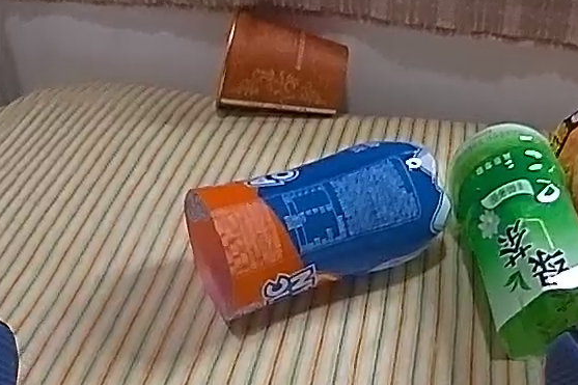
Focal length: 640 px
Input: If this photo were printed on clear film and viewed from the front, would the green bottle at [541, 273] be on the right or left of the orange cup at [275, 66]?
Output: right
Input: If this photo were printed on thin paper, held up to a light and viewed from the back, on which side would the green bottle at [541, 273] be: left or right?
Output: left
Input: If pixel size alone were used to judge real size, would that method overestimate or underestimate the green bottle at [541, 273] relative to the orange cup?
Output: overestimate
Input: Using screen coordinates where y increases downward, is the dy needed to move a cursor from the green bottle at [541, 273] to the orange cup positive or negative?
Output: negative
